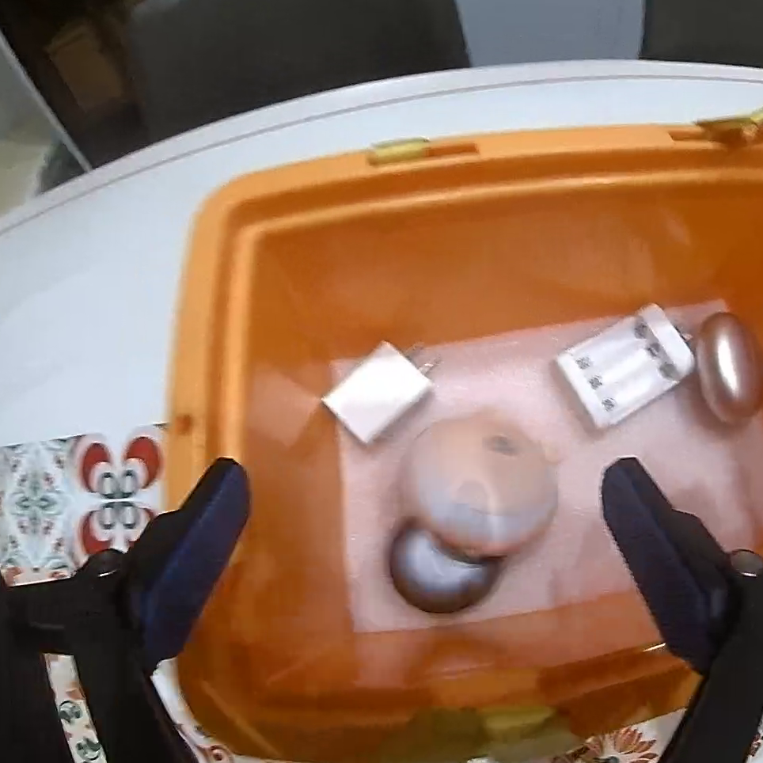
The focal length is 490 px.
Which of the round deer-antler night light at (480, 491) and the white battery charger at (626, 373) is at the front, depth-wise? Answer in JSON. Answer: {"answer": "round deer-antler night light"}
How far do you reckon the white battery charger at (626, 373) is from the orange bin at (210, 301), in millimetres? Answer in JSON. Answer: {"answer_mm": 214}
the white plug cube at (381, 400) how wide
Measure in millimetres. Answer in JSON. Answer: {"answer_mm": 48}
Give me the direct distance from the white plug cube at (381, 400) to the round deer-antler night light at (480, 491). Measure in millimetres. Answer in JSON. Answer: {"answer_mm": 77}
